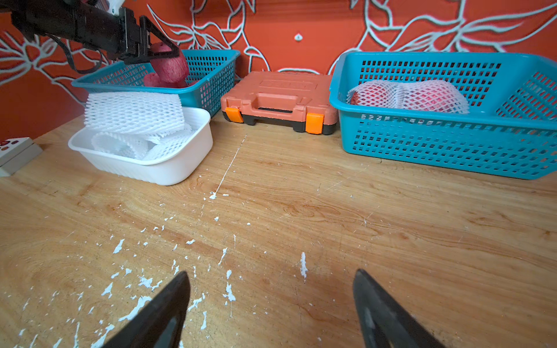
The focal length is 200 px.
Estimate the straight-line distance from the gripper tips to the orange tool case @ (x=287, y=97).
(a) 39.5 cm
(b) 23.2 cm
Answer:
a
Does the white tray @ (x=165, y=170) appear on the left or right relative to the tool tip?
(a) left
(b) right
Answer:
a
what is distance of the white tray to the camera
(a) 66.0 cm
(b) 31.7 cm
Answer:
b
